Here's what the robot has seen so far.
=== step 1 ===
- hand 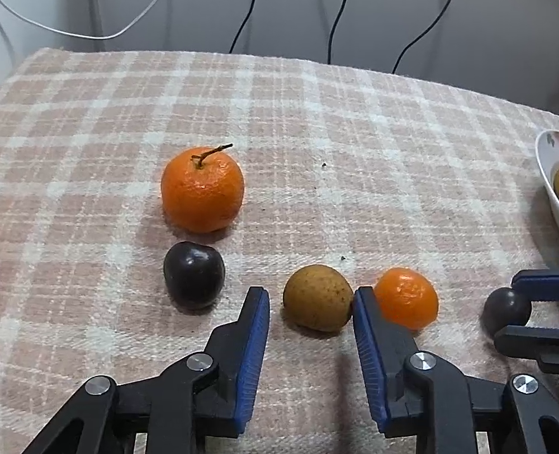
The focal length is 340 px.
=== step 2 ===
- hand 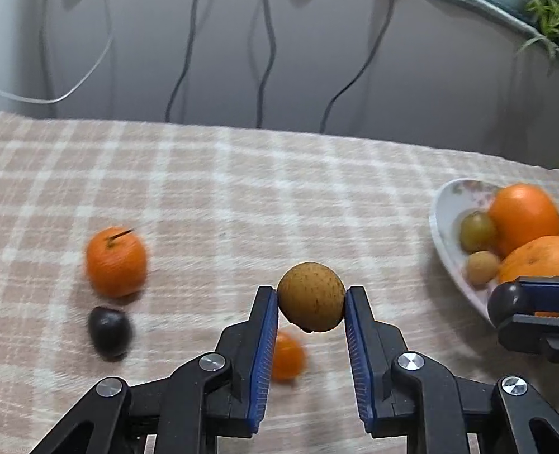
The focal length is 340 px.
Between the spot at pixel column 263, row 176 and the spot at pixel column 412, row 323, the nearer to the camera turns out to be the spot at pixel column 412, row 323.
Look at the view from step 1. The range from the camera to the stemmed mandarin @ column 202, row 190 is 13 centimeters.
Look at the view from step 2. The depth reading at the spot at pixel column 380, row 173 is 31 centimeters.
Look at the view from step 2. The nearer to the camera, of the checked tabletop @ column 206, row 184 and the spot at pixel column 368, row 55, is the checked tabletop @ column 206, row 184.
